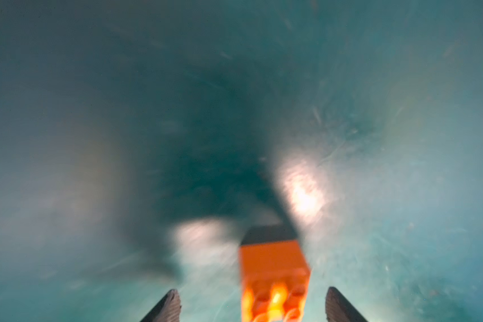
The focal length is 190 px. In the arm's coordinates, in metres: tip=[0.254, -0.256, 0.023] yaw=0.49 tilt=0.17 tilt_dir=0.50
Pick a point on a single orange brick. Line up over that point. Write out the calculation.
Single orange brick: pixel (274, 282)
Spot straight below the gripper: (252, 286)
Error right in the picture: about 0.009 m
Error up in the picture: about 0.010 m
Picture right, in the arm's axes = (cos(yaw), sin(yaw)) = (cos(0.49), sin(0.49)) = (0.882, 0.471)
Picture up, in the arm's axes = (-sin(yaw), cos(yaw)) = (-0.471, 0.882)
Move = error right * picture right + error up * picture up = 0.009 * (0.882, 0.471) + 0.010 * (-0.471, 0.882) = (0.003, 0.013) m
Target = tip + move = (0.254, -0.256) + (0.003, 0.013) = (0.257, -0.243) m
Distance to move = sqrt(0.003^2 + 0.013^2) = 0.013 m
Lined up to begin with (within 0.02 m)? 0.013 < 0.02, so yes
